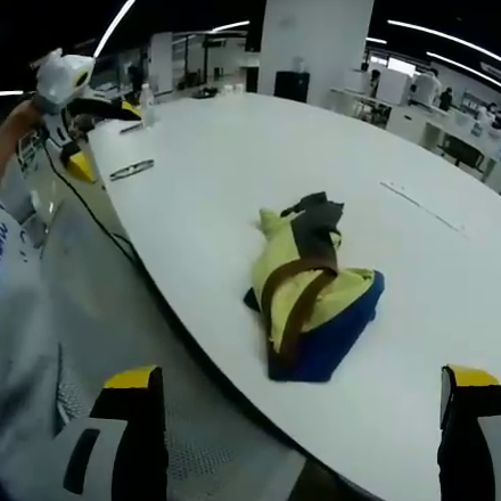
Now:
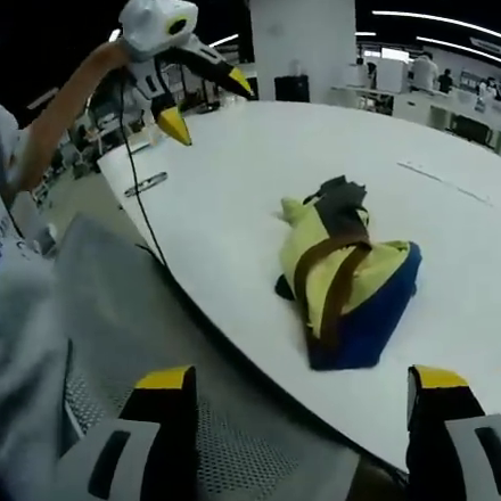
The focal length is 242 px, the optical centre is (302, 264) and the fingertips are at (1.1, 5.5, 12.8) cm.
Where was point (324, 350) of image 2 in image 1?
[282, 363]
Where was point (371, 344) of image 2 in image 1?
[326, 362]
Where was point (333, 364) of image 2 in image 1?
[289, 376]
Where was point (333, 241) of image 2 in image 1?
[302, 263]
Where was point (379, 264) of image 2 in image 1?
[342, 291]
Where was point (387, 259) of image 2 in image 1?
[351, 286]
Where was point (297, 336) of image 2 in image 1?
[260, 346]
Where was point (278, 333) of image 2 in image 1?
[242, 341]
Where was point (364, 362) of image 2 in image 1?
[318, 377]
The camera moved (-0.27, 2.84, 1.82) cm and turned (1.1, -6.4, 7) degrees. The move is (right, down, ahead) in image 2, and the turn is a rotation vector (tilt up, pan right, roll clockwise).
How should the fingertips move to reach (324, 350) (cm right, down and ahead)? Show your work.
In image 1: (282, 363)
Lens distortion: too large to triangulate
Depth ≈ 22.8 cm
Right of the camera ≈ 2.3 cm
Down from the camera ≈ 8.6 cm
From the fingertips = (right, down, depth) − fingertips = (2.3, 8.6, 22.8) − (1.1, 5.5, 12.8) = (1.2, 3.1, 10.0) cm
If I closed now, would that point be between the fingertips? no
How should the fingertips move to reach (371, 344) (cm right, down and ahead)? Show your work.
In image 1: (326, 362)
Lens distortion: too large to triangulate
Depth ≈ 23.0 cm
Right of the camera ≈ 7.1 cm
Down from the camera ≈ 8.2 cm
From the fingertips = (right, down, depth) − fingertips = (7.1, 8.2, 23.0) − (1.1, 5.5, 12.8) = (6.0, 2.7, 10.2) cm
If I closed now, would that point be between the fingertips? no
